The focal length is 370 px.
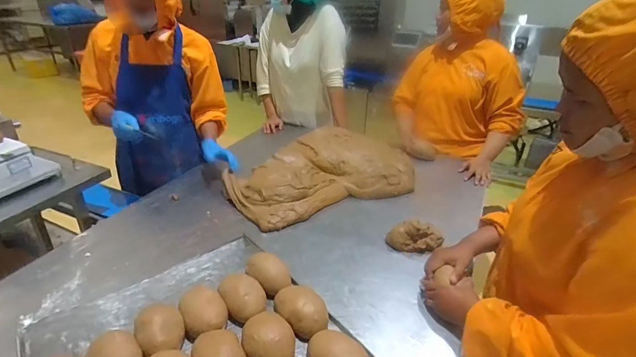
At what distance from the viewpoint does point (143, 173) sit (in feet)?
5.136

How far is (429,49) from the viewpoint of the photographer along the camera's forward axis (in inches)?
70.99

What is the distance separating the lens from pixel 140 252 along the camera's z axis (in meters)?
1.053

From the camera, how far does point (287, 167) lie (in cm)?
132.7

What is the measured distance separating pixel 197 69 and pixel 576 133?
1.282 metres

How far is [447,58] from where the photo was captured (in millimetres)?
1722

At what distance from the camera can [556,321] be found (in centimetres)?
59.2

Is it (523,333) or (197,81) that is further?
(197,81)

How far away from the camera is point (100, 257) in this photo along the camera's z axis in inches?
40.27

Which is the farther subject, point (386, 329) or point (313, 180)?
point (313, 180)

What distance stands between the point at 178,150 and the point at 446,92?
118.9 centimetres

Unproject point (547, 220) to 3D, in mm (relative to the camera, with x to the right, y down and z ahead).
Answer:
(422, 76, 686)

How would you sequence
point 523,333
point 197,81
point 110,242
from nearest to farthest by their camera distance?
point 523,333 < point 110,242 < point 197,81

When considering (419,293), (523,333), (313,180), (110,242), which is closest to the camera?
(523,333)

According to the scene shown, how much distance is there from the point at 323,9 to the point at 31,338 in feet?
5.215

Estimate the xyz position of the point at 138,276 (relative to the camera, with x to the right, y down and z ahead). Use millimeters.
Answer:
(-467, 256, 973)

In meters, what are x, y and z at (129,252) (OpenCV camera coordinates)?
(-0.530, 0.208, 1.050)

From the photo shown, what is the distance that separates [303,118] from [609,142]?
1.538 meters

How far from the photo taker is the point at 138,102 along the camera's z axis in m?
1.457

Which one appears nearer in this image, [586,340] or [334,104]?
[586,340]

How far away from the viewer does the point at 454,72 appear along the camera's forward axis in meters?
1.677

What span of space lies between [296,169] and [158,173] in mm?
637

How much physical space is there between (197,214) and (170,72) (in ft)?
1.953
